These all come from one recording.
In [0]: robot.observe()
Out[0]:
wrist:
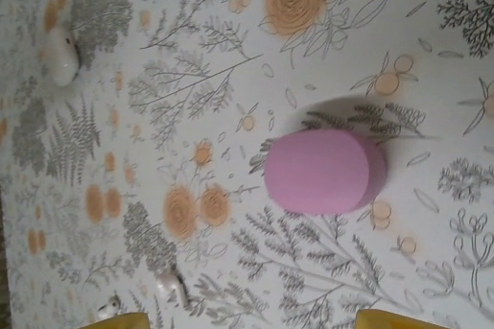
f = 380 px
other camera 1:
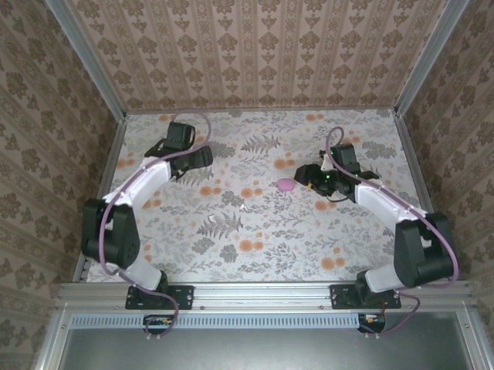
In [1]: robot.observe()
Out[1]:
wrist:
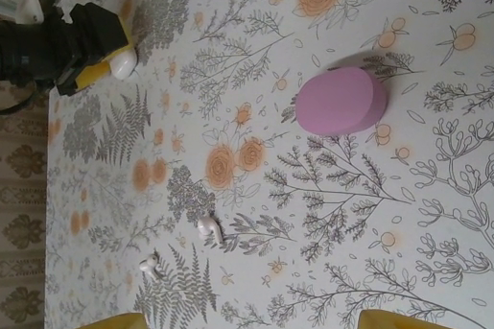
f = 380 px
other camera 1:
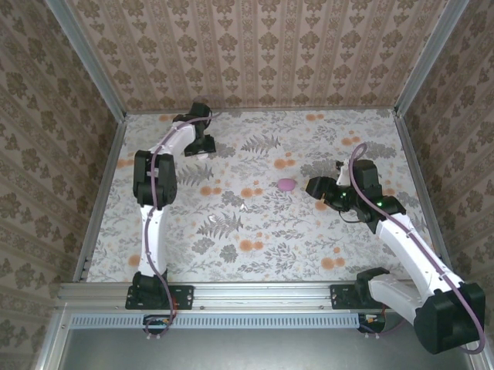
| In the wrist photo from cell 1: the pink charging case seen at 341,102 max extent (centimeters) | 6.1 |
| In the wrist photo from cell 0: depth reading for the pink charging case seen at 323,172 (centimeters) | 17.3 |
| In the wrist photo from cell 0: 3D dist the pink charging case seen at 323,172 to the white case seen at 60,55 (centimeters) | 33.8 |
